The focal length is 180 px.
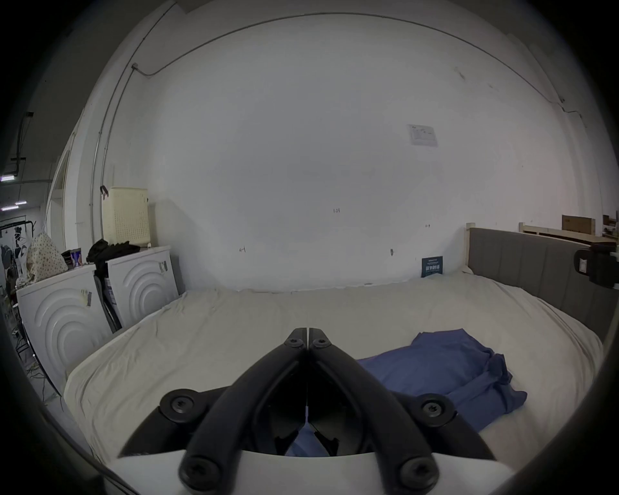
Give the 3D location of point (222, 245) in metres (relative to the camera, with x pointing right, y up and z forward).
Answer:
(-0.618, 0.022, 1.203)

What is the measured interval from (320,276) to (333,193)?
1.742 ft

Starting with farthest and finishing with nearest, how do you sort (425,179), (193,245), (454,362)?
(193,245) → (425,179) → (454,362)

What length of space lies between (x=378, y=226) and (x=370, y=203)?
0.146 metres

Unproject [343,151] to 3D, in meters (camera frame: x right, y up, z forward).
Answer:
(0.213, 0.608, 1.038)

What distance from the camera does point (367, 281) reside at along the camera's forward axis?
3.743ft

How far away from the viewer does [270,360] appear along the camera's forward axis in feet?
0.235

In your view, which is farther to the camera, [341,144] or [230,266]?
[230,266]

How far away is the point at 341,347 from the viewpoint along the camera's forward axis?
0.518 m

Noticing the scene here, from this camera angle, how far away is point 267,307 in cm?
85.4

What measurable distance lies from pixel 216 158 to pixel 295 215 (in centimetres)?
72.6

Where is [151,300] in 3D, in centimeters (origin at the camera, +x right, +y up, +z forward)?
(-104.7, -34.7, 88.7)

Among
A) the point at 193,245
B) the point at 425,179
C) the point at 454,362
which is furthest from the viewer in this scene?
the point at 193,245

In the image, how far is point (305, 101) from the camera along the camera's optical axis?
0.995m

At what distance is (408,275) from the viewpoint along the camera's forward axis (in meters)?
1.111

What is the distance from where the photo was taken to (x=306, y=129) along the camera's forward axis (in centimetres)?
103.1

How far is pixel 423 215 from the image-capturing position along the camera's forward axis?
3.444 ft

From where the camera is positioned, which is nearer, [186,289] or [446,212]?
[446,212]

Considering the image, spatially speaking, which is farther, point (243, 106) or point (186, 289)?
point (186, 289)

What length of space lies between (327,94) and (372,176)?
670 mm

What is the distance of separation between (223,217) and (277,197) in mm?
412

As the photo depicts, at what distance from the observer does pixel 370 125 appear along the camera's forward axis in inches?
39.06

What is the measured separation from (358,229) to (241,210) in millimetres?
766
